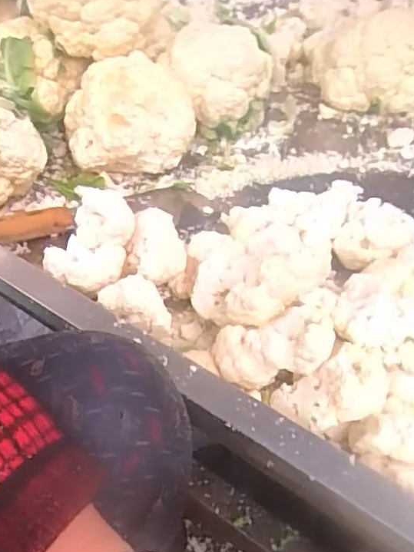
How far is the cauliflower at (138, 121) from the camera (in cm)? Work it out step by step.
Opposite edges: (64, 114), (195, 115)
Actual span ~ 17.1 cm
Span in pixels = sqrt((195 - 64)**2 + (115 - 114)**2) = 131 px
Focal length ~ 560 px
Distance from the camera = focal length * actual span / span in pixels = 560 * 17.1 / 131 = 73.1 cm
